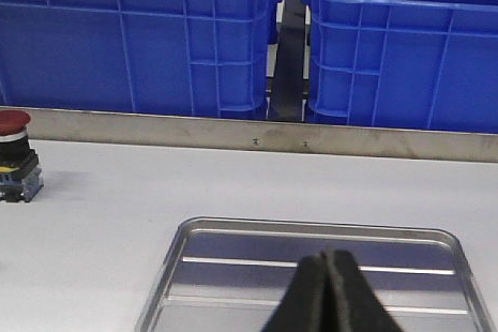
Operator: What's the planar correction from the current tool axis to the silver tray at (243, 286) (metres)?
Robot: 0.059 left and 0.161 down
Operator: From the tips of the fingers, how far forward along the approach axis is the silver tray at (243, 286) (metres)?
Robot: 0.233
